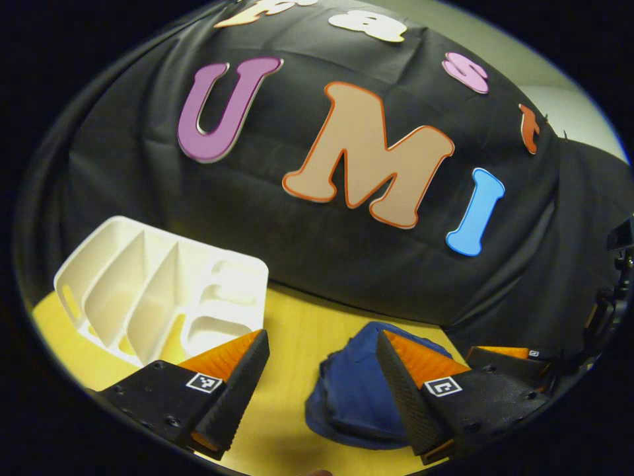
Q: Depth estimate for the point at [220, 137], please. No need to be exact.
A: approx. 0.37m
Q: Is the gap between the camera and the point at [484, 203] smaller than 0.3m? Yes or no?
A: no
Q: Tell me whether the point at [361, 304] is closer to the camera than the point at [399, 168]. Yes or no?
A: no
